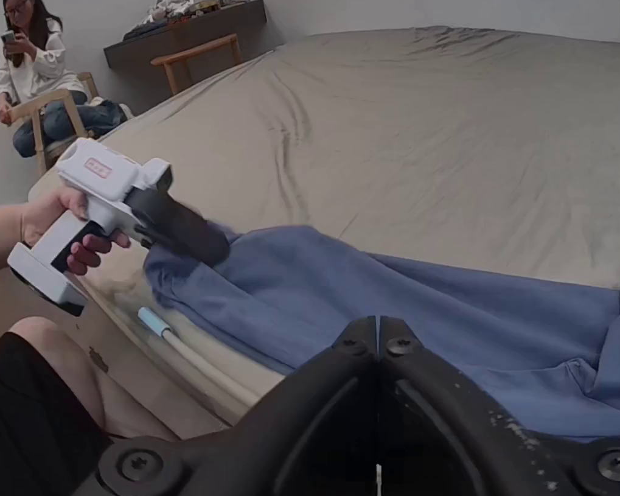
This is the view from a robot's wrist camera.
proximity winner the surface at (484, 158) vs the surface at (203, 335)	The surface at (203, 335).
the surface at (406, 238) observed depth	15 inches.
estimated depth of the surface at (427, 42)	40 inches.
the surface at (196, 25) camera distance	53 inches.
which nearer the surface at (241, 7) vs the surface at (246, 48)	The surface at (241, 7).
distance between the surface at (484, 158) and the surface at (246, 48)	73 inches.
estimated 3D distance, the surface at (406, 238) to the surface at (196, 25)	61 inches.
